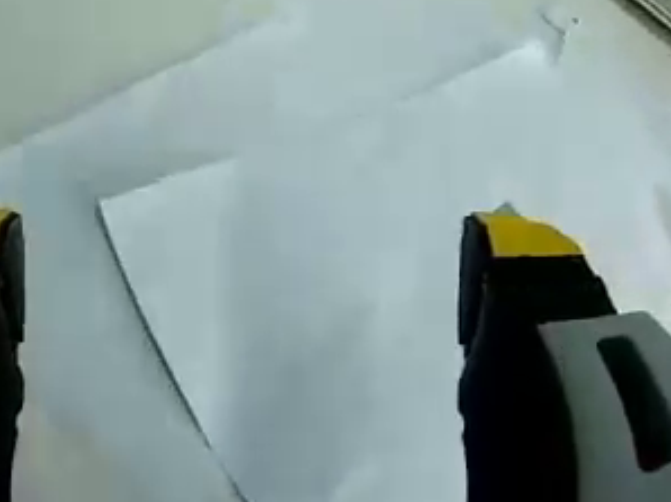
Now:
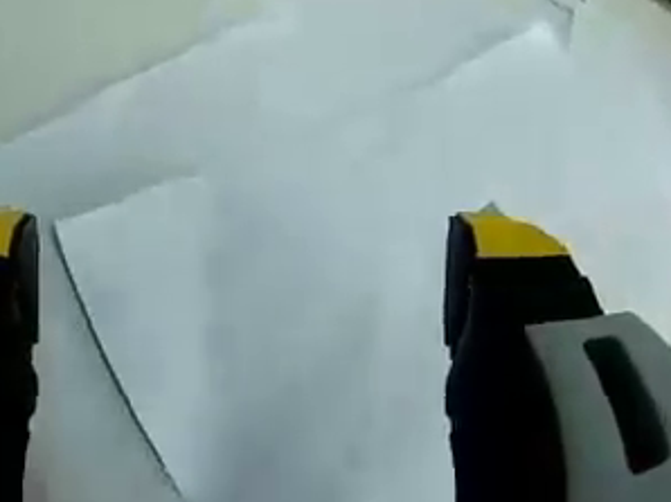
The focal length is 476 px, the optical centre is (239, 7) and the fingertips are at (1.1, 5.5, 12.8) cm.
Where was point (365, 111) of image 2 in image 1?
[371, 116]
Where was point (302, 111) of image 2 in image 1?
[313, 112]
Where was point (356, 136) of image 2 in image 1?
[361, 140]
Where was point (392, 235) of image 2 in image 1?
[392, 236]
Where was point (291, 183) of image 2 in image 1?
[303, 179]
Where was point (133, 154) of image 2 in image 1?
[156, 147]
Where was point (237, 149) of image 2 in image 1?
[255, 144]
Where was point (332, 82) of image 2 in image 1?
[340, 86]
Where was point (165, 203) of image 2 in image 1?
[194, 189]
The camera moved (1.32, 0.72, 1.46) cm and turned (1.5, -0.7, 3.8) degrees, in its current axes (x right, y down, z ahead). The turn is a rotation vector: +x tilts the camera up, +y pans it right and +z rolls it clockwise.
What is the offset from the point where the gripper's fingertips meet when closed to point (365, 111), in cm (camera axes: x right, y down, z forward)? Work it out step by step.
In image 1: (371, 116)
Lens distortion: small
Without the rotation = (371, 116) rotated by (-1.5, 0.7, -3.8) degrees = (386, 120)
Disparity in x = 386 − 365 = 21 px
Pixels from centre = 386 − 239 = 147 px
Depth = (focal length × move right − pixels from centre × move ahead) / disparity = (476 × 1.32 − 147 × 1.46) / 21 = (628.32 − 214.62) / 21 = 413.7 / 21 = 19.7 cm
Right of the camera ≈ 5.5 cm
Down from the camera ≈ 4.5 cm
Offset = (right, down, depth) − fingertips = (5.5, 4.5, 19.7) − (1.1, 5.5, 12.8) = (4.4, -1.0, 6.9) cm
Between the fingers? no
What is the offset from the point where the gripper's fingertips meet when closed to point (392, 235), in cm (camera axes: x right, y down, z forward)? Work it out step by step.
In image 1: (392, 236)
Lens distortion: too large to triangulate
Estimated depth ≈ 14.2 cm
Right of the camera ≈ 5.2 cm
Down from the camera ≈ 7.7 cm
Offset = (right, down, depth) − fingertips = (5.2, 7.7, 14.2) − (1.1, 5.5, 12.8) = (4.1, 2.2, 1.4) cm
Between the fingers? no
